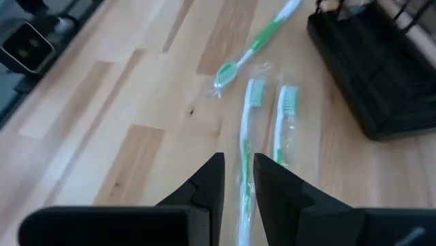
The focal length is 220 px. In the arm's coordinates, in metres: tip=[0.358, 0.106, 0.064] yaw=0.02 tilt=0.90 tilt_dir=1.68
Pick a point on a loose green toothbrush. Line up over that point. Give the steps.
Loose green toothbrush: at (255, 41)
Where the gripper would land: (242, 198)
Error right in the picture ≈ 0.024 m
Error up in the picture ≈ 0.172 m
Picture right, in the arm's axes = (cos(yaw), sin(yaw)) = (cos(0.02), sin(0.02)) = (1.000, 0.020)
Picture up, in the arm's axes = (-sin(yaw), cos(yaw)) = (-0.020, 1.000)
Move = error right × picture right + error up × picture up = 0.024 × (1.000, 0.020) + 0.172 × (-0.020, 1.000) = (0.021, 0.172) m
New position = tip + move = (0.358, 0.106) + (0.021, 0.172) = (0.379, 0.278) m
Length of the move = √(0.021² + 0.172²) = 0.173 m
Already lined up (within 0.02 m)? 0.173 ≥ 0.02, so no
